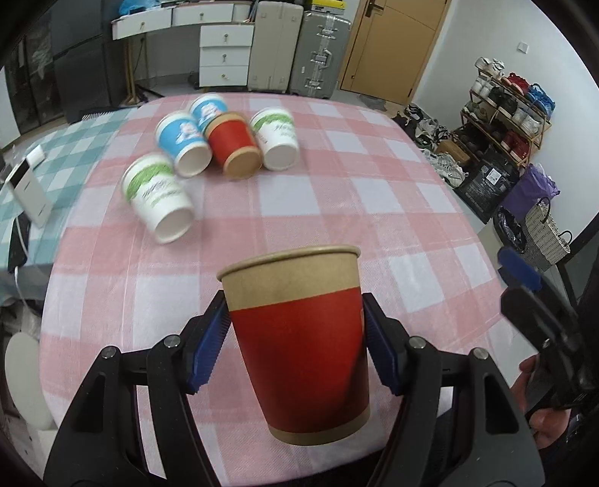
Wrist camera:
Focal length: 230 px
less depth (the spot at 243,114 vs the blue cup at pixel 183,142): blue cup at pixel 183,142
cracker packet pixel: Not in frame.
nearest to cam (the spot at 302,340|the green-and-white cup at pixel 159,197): spot at 302,340
